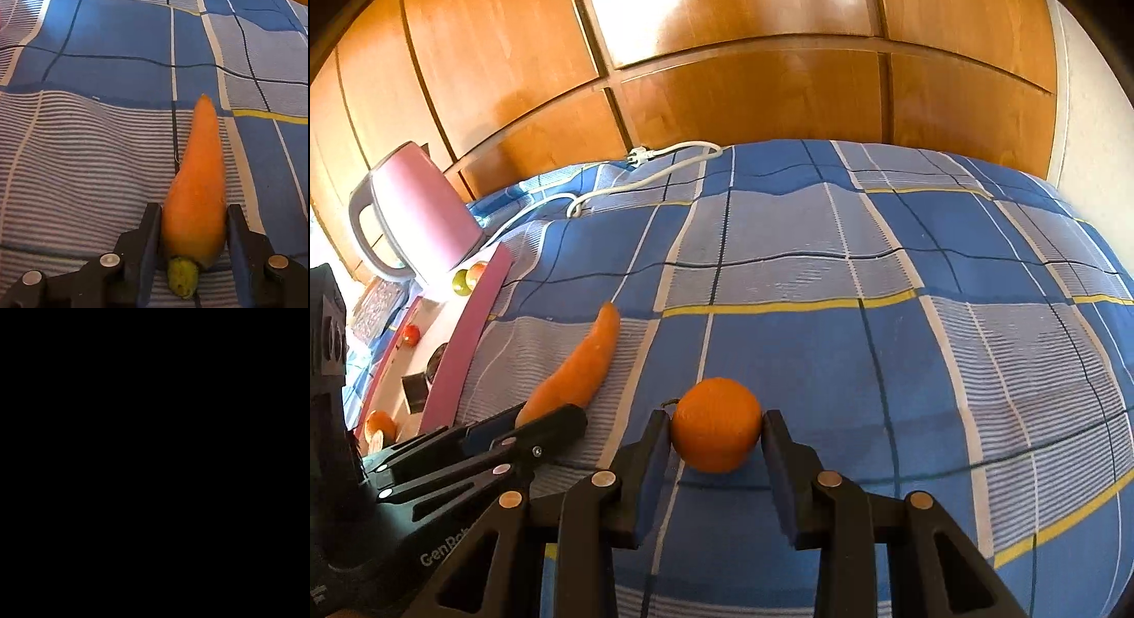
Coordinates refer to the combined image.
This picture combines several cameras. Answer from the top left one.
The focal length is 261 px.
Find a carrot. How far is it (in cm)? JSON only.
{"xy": [197, 186], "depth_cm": 11.8}
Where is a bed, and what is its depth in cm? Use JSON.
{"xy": [110, 51], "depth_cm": 20.3}
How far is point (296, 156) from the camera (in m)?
0.180
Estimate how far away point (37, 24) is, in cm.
20.3
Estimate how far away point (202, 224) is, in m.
0.108
